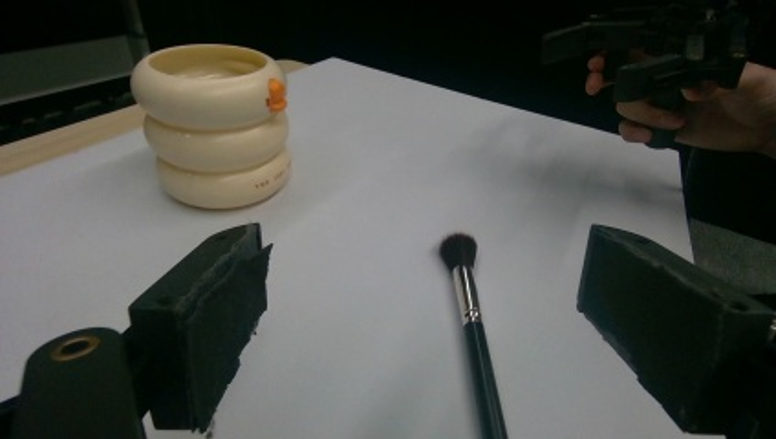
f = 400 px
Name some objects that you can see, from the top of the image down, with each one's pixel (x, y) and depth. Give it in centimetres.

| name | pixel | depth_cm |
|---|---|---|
| cream ribbed cup | [216, 125] | 25.9 |
| black makeup brush | [458, 251] | 27.4 |

